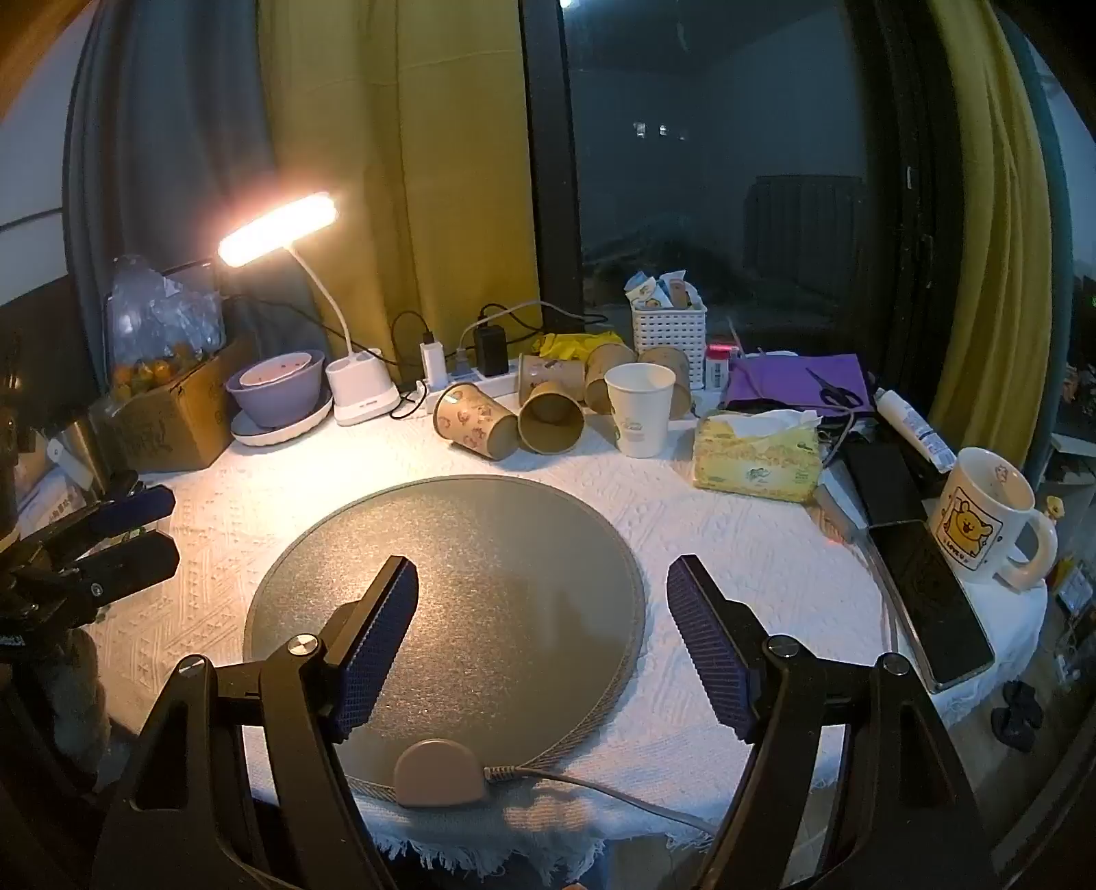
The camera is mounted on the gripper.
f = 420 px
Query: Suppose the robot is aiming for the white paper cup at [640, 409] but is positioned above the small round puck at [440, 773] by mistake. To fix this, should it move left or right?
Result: right
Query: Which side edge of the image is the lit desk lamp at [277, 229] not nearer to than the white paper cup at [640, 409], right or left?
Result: right
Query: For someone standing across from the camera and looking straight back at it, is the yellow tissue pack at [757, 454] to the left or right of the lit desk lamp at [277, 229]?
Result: left
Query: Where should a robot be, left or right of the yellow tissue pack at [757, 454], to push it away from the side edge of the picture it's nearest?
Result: right
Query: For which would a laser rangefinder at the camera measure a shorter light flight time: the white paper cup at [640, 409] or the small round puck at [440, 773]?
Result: the small round puck
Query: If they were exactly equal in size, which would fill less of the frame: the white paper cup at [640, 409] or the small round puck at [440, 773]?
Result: the white paper cup
